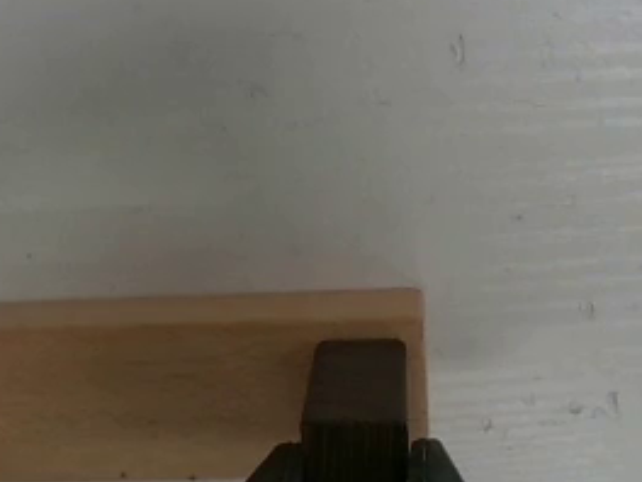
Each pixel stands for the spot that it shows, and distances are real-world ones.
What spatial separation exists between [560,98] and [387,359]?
0.051 meters

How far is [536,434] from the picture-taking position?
174mm

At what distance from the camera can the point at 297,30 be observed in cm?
15.8

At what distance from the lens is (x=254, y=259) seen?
170 millimetres

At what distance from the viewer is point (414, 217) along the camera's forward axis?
0.165 metres

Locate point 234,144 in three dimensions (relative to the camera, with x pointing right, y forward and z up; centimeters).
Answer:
(-1.4, 16.5, 1.6)

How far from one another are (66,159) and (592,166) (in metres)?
0.088

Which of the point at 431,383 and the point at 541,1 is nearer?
the point at 541,1

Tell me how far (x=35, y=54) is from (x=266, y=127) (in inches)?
1.54

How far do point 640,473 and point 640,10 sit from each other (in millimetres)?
83

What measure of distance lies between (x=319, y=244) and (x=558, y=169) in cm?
4.2

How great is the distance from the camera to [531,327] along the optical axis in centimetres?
16.8

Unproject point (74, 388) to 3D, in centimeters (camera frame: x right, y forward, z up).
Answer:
(-4.2, 16.5, -2.5)

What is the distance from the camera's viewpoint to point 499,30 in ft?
0.508

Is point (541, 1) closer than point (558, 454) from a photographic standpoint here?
Yes

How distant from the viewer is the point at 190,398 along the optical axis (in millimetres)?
163

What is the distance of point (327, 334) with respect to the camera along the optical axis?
158 millimetres

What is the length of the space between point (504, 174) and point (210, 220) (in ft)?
0.167

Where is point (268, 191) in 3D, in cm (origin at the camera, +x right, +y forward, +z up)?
(-0.9, 16.6, 0.8)

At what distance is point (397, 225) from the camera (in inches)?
6.52
